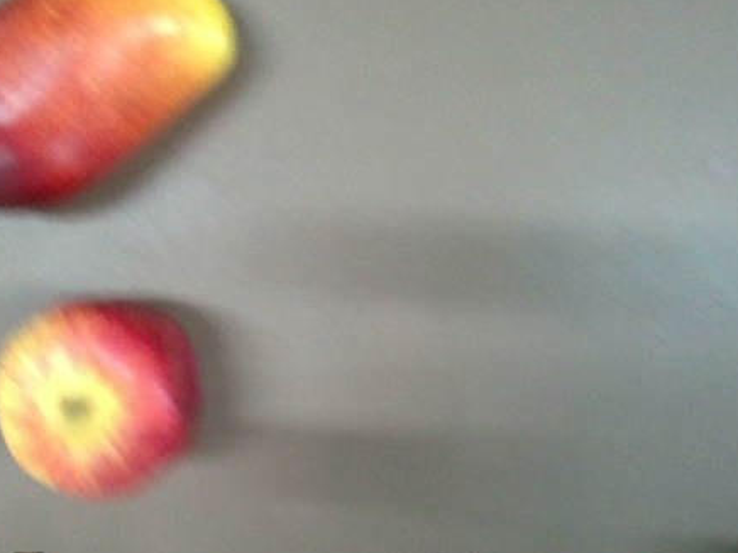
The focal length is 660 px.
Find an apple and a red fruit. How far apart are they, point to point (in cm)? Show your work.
Apple: pixel (93, 386), depth ≈ 21.5 cm
Red fruit: pixel (70, 73), depth ≈ 20.6 cm
Gap in the image plane ≈ 10.0 cm
Depth gap = 21.5 - 20.6 = 0.9 cm
Distance = √(gap in the image plane² + depth gap²) = √(10.0² + 0.9²) = 10.0 cm
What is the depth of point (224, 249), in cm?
26.7
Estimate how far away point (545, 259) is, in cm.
26.2
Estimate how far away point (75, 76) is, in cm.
20.7
